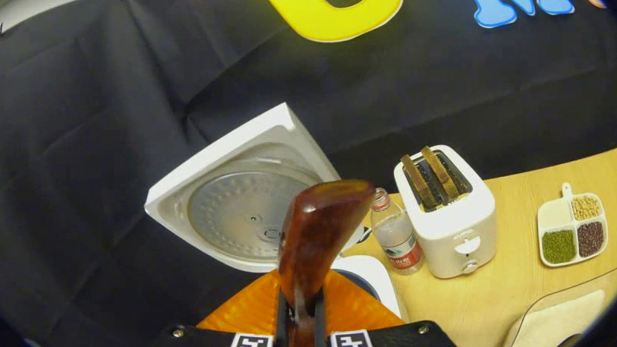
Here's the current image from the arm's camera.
How far is the glossy brown wooden spoon seen at (313, 244) to the white rice cooker seen at (234, 187)? A rough figure will do. Spell it out.

sixteen centimetres

The glossy brown wooden spoon seen at (313, 244) further away than the white rice cooker seen at (234, 187)?

nope

Quick one: depth of the surface at (215, 337)? A rough figure will do. Spell it out.

six centimetres

How far would I have to move to get from the surface at (184, 308) to the surface at (344, 340) in a straight line? A rough figure will do. Spell it out.

one hundred twelve centimetres

Hey, which is nearer the camera, the surface at (161, 29) or the surface at (184, 308)?

the surface at (161, 29)

How far back from the lens is the surface at (462, 294)? A rough figure will do. Spell it out.

twenty-nine centimetres

